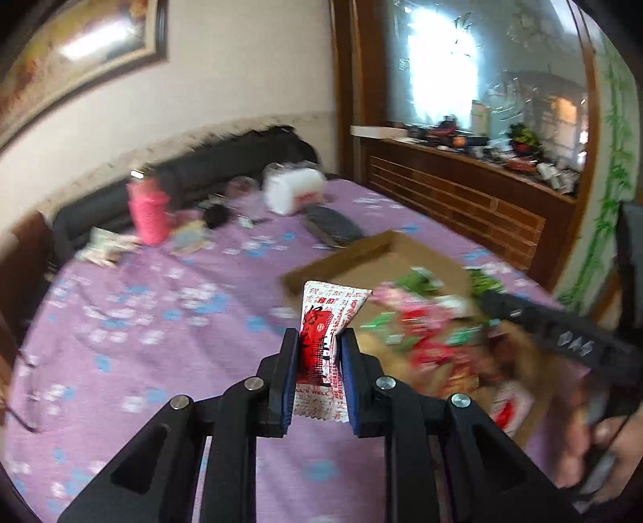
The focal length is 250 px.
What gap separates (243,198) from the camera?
518 millimetres

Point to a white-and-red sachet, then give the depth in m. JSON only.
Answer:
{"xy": [327, 318], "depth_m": 0.118}

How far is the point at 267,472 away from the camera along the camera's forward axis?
0.475ft

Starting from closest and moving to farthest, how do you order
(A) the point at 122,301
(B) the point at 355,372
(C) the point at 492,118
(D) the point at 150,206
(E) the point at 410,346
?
(B) the point at 355,372 → (E) the point at 410,346 → (A) the point at 122,301 → (D) the point at 150,206 → (C) the point at 492,118

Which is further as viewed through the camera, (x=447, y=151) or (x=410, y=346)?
(x=447, y=151)

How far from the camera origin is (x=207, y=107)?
1218 millimetres

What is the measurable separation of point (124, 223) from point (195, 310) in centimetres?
128.4

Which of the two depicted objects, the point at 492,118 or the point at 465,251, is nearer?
the point at 465,251

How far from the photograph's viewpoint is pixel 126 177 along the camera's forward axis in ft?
3.52

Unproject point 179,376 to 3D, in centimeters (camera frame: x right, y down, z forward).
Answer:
(-15.0, 11.3, 21.7)

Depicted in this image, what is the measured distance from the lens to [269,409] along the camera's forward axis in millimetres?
70

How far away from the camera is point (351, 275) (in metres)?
0.34

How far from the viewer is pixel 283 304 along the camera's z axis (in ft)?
1.00

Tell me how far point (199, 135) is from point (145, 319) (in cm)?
148.0

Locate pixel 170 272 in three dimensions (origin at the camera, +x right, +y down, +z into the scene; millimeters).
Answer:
(-251, 2, 362)

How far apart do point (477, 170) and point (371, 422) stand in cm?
98.7

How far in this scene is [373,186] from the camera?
1.39m

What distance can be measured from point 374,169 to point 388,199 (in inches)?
34.03
